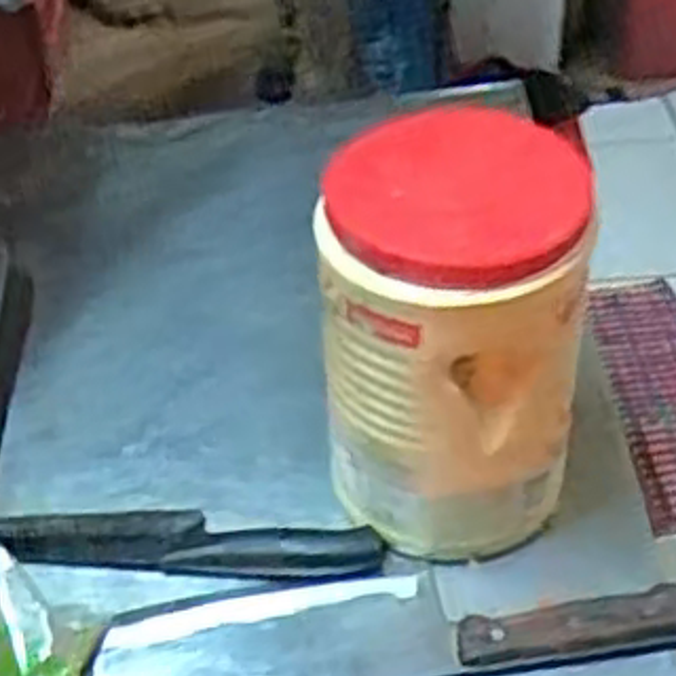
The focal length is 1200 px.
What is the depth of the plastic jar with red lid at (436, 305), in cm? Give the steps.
Opposite edges: (453, 105), (453, 560)
True span ≈ 24.6 cm
Span in pixels = 560 - 105 = 455 px
Depth = focal length · true span / span in pixels = 1200 · 24.6 / 455 = 64.9 cm
